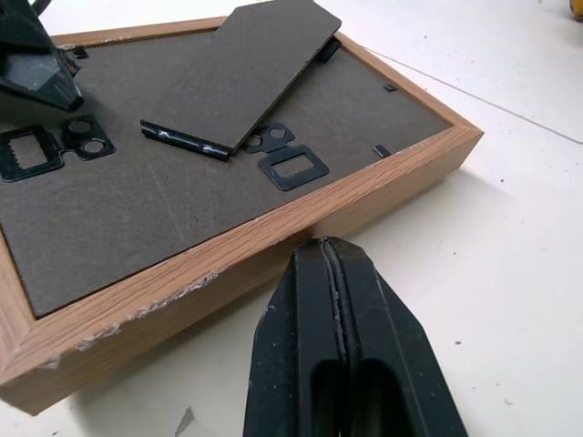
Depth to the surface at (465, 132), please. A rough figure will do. 0.14 m
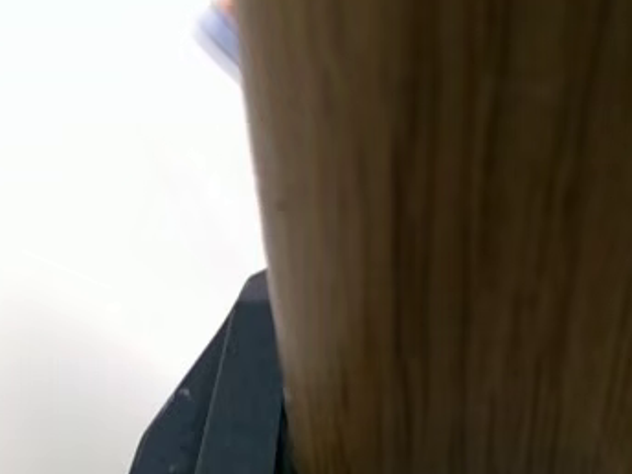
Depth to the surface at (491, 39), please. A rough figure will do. 0.04 m
